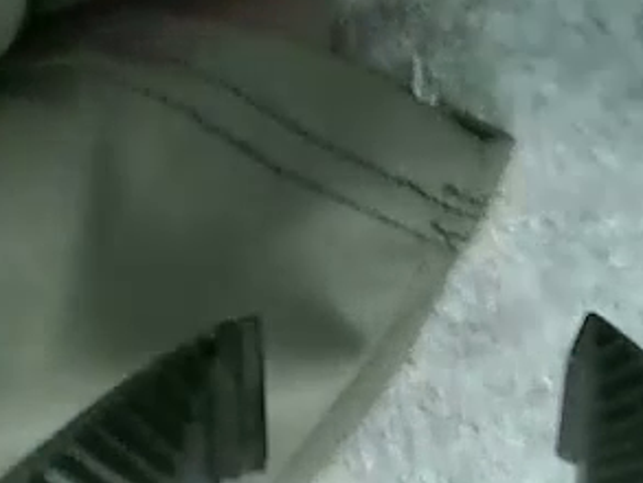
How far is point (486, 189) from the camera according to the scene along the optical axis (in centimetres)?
15.9

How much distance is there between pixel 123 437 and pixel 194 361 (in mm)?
21

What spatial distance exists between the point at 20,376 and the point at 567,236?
0.091 m

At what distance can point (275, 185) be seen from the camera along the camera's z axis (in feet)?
0.454

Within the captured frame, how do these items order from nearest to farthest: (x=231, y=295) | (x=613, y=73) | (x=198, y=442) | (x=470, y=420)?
(x=198, y=442) < (x=231, y=295) < (x=613, y=73) < (x=470, y=420)

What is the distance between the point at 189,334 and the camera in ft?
0.430

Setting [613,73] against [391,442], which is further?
[391,442]

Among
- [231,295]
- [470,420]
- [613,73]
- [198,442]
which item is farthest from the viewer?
[470,420]

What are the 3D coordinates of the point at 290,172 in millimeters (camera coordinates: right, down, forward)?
(-4, -10, 141)

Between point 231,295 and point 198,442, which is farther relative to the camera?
point 231,295

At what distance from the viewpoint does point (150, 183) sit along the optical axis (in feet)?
0.408

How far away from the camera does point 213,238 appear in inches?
5.19

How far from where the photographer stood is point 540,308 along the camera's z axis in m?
0.170

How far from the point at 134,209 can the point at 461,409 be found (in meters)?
0.080

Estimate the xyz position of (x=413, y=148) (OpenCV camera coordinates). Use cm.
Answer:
(1.4, -1.4, 14.9)

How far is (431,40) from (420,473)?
0.078 metres

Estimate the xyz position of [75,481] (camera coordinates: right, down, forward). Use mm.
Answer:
(-24, 24, 99)

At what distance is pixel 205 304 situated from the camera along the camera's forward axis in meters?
0.132

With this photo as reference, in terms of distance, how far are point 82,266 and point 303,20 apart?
0.055m

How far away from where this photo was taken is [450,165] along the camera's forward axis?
0.152 metres

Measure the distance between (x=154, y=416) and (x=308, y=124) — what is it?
0.050m

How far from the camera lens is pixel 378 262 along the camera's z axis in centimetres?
15.0

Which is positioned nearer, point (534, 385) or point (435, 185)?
point (435, 185)
